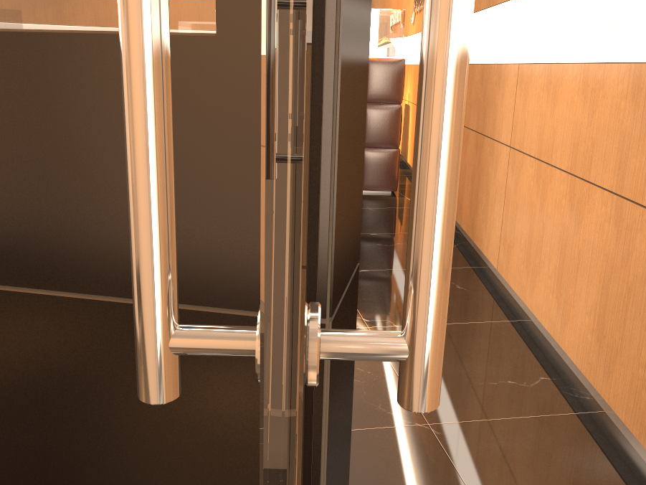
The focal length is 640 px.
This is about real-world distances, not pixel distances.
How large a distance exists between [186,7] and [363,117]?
1.61ft

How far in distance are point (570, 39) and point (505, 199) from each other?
4.11 feet

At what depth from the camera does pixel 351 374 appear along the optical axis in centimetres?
162

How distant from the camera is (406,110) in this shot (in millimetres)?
9323

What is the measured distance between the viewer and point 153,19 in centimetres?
31

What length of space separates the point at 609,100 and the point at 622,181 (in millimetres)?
377

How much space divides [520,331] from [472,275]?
99 centimetres

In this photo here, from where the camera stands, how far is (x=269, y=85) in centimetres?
25

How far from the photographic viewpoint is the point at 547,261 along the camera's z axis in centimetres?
334

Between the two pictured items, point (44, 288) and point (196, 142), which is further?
point (44, 288)

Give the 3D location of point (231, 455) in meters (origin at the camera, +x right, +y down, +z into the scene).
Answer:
(-0.19, 0.45, 1.33)

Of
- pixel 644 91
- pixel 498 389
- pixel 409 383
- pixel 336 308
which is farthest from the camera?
pixel 498 389

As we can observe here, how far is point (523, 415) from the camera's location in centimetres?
269

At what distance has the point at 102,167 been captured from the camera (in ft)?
4.00

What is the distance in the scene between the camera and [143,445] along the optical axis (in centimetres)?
137

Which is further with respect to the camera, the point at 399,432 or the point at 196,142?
the point at 399,432

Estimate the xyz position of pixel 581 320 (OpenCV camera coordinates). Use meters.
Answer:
(1.17, 0.35, 2.89)

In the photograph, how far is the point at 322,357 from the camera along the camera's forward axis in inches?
14.0

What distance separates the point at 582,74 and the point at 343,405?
7.17ft

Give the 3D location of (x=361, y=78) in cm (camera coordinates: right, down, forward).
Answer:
(8, -35, 135)

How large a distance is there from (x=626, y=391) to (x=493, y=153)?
2343mm

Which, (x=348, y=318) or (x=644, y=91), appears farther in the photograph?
(x=644, y=91)

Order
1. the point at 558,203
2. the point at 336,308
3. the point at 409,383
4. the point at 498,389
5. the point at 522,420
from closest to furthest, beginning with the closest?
the point at 409,383 → the point at 336,308 → the point at 522,420 → the point at 498,389 → the point at 558,203
